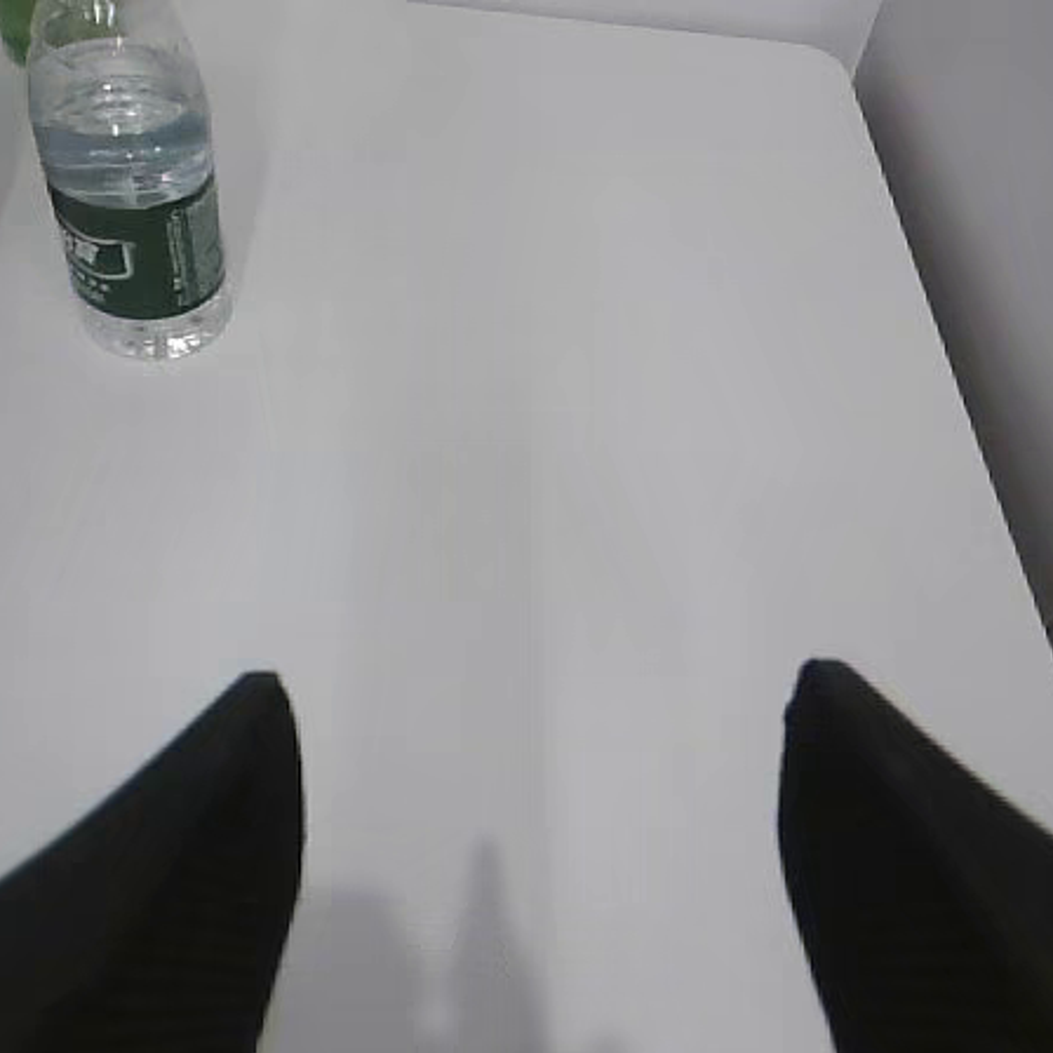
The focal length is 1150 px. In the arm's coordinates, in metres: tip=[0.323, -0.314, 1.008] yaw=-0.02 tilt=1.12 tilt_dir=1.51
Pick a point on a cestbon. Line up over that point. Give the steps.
Cestbon: at (130, 177)
Where the gripper would land: below the picture
Gap right in the picture ≈ -0.120 m
Gap up in the picture ≈ 0.269 m
Picture right, in the arm's axes = (cos(yaw), sin(yaw)) = (cos(-0.02), sin(-0.02)) = (1.000, -0.020)
Picture up, in the arm's axes = (-sin(yaw), cos(yaw)) = (0.020, 1.000)
Move = gap right × picture right + gap up × picture up = -0.120 × (1.000, -0.020) + 0.269 × (0.020, 1.000) = (-0.115, 0.271) m
New position = tip + move = (0.323, -0.314) + (-0.115, 0.271) = (0.208, -0.043) m
Distance to move = √((-0.115)² + 0.271²) = 0.294 m
Lined up to begin with (within 0.02 m)? 0.294 ≥ 0.02, so no
